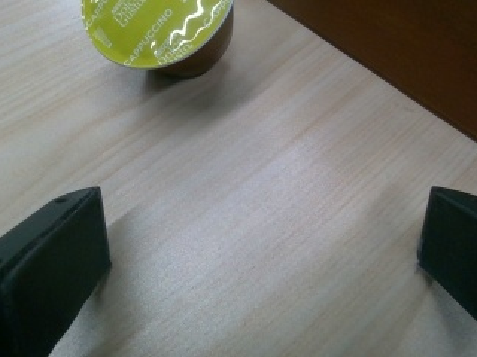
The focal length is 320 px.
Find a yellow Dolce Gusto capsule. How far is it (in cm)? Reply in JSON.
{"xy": [167, 36], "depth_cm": 10.0}
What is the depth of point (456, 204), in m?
0.07
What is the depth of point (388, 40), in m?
0.12
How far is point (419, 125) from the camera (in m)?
0.12
